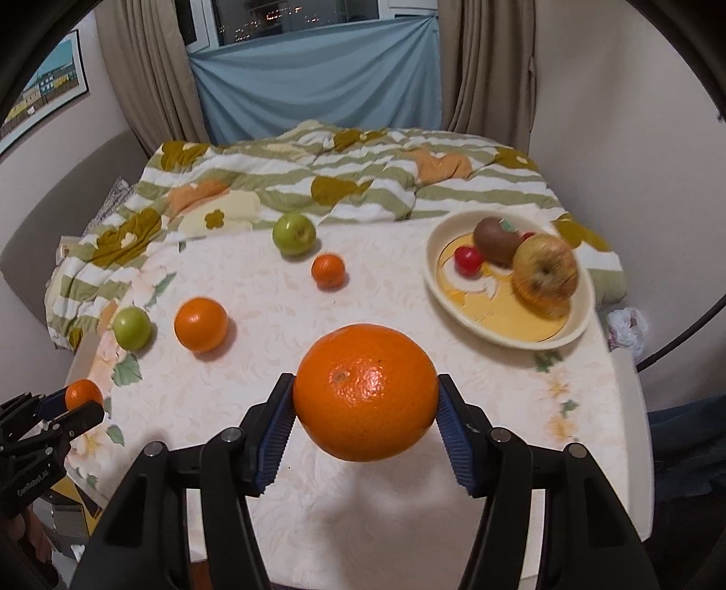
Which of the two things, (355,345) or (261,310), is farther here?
(261,310)

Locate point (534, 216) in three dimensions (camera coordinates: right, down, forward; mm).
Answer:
(253, -139, 340)

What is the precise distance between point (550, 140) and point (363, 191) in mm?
909

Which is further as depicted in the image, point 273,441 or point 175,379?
point 175,379

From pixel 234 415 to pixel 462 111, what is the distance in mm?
1443

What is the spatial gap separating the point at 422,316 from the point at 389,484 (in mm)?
157

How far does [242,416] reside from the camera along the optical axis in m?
0.219

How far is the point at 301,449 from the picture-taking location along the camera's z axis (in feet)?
0.658

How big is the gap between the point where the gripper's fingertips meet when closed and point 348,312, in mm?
152

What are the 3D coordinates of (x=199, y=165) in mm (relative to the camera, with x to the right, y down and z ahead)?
(-604, -536, 798)

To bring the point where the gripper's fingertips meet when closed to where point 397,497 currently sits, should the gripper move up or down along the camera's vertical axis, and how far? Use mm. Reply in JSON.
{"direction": "down", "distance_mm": 103}

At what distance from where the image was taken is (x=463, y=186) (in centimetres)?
75.3

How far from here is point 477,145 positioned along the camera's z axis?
91.6 cm

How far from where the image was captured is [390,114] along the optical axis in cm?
121.5

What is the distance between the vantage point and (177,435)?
207 mm

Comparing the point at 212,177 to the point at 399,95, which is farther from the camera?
the point at 399,95

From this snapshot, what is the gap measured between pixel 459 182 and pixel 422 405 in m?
0.843

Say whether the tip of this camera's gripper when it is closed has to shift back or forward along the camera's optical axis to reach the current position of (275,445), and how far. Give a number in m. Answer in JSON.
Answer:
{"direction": "back", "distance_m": 0.049}

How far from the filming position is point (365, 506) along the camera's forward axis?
0.170 metres

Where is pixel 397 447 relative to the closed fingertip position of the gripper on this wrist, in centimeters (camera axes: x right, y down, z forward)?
(1.2, 1.4, -3.6)

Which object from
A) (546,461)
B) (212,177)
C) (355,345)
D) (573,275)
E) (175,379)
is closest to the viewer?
(546,461)

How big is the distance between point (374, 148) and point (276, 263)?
0.817 meters

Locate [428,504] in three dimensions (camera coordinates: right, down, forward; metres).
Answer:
(0.048, 0.145, 0.167)

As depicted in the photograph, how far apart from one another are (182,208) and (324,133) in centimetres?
65.1

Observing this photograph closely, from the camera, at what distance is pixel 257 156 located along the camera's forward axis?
2.716 feet

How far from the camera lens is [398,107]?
1.181m

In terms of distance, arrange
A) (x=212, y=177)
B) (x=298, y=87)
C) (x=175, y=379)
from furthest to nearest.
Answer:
1. (x=298, y=87)
2. (x=212, y=177)
3. (x=175, y=379)
